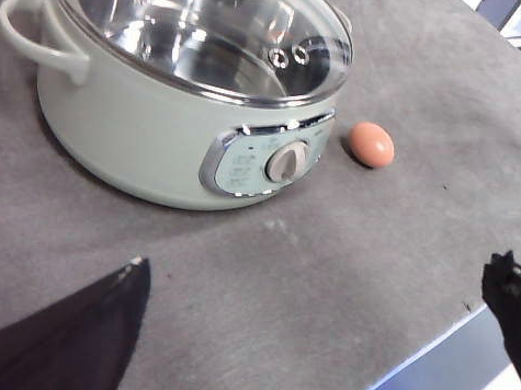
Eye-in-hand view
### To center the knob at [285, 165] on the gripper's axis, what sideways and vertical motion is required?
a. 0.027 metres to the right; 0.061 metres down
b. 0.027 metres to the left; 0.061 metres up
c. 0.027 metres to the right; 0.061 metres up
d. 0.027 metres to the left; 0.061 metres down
d

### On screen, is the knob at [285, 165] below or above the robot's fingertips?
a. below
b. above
b

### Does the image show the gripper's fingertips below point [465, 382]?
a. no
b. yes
a

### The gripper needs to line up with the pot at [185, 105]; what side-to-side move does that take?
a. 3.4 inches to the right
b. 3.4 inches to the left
b

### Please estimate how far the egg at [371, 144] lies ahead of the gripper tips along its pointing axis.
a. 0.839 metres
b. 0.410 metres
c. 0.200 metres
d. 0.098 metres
b

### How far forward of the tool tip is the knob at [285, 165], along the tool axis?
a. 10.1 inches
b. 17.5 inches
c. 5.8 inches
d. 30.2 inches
a

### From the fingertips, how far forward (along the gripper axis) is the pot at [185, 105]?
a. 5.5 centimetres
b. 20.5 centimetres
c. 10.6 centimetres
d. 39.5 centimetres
b

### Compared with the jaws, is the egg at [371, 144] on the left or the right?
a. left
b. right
b

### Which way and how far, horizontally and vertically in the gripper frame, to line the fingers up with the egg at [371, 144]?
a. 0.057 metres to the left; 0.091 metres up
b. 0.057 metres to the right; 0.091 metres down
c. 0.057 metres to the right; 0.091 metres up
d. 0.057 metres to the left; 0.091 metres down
b

